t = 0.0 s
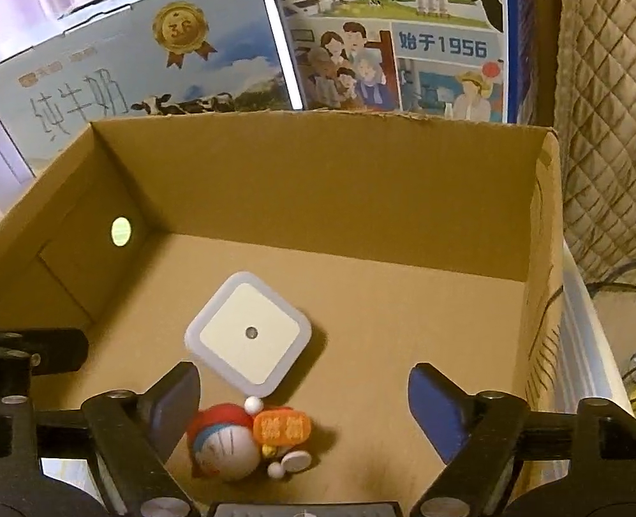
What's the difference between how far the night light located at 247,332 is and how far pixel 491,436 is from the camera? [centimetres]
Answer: 21.4
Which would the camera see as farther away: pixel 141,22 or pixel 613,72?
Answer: pixel 613,72
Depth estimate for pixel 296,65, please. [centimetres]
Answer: 44.7
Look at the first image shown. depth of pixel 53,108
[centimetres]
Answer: 37.7
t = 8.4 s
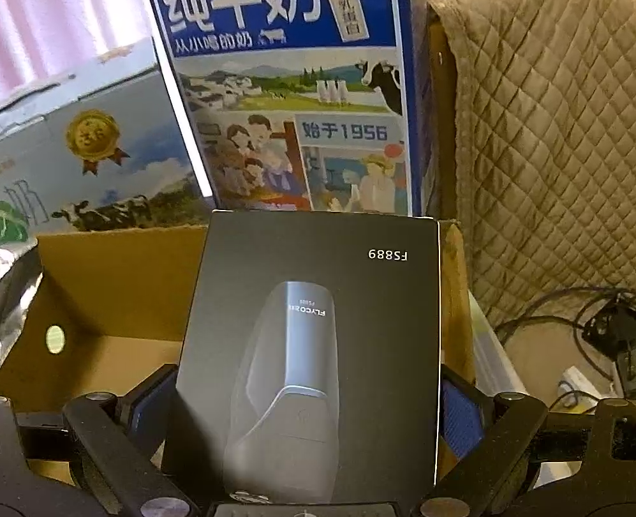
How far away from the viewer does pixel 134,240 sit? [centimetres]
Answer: 31.7
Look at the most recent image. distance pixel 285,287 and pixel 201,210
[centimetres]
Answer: 33.5
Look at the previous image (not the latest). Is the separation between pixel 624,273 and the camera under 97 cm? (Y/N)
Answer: Y
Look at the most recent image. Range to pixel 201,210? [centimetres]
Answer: 45.0
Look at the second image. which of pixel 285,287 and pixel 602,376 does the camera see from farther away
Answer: pixel 602,376
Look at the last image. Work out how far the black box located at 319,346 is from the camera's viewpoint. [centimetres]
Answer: 12.6
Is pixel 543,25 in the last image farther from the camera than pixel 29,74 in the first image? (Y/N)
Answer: Y
